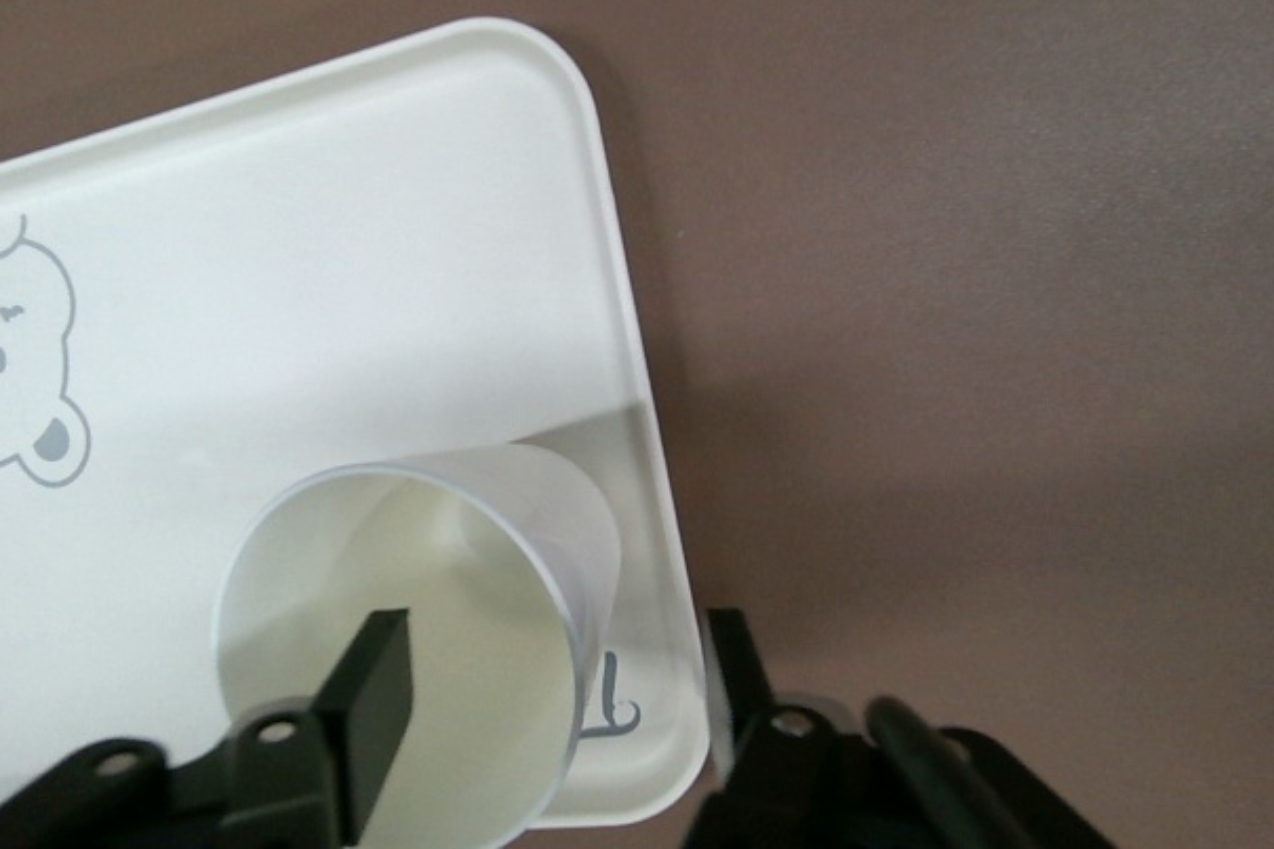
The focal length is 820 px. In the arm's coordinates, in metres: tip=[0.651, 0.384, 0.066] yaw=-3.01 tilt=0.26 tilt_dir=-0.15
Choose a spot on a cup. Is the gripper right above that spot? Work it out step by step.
Cup: pixel (527, 607)
Where the gripper would land: (601, 578)
Gap right in the image ≈ -0.026 m
Gap up in the image ≈ -0.016 m
Image right, in the arm's axes = (cos(yaw), sin(yaw)) = (cos(-3.01), sin(-3.01)) = (-0.991, -0.131)
Image up, in the arm's axes = (-sin(yaw), cos(yaw)) = (0.131, -0.991)
Move = gap right × image right + gap up × image up = -0.026 × (-0.991, -0.131) + (-0.016) × (0.131, -0.991) = (0.024, 0.019) m
New position = tip + move = (0.651, 0.384) + (0.024, 0.019) = (0.675, 0.403) m
Length of the move = √(0.024² + 0.019²) = 0.031 m
Lined up (within 0.02 m)? 0.031 ≥ 0.02, so no
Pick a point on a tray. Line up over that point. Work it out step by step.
Tray: pixel (344, 260)
Where the gripper would land: (601, 578)
Gap right in the image ≈ -0.082 m
Gap up in the image ≈ 0.082 m
Image right, in the arm's axes = (cos(yaw), sin(yaw)) = (cos(-3.01), sin(-3.01)) = (-0.991, -0.131)
Image up, in the arm's axes = (-sin(yaw), cos(yaw)) = (0.131, -0.991)
Move = gap right × image right + gap up × image up = -0.082 × (-0.991, -0.131) + 0.082 × (0.131, -0.991) = (0.092, -0.071) m
New position = tip + move = (0.651, 0.384) + (0.092, -0.071) = (0.743, 0.313) m
Length of the move = √(0.092² + (-0.071)²) = 0.116 m
Lined up before the move (within 0.02 m)? 0.116 ≥ 0.02, so no
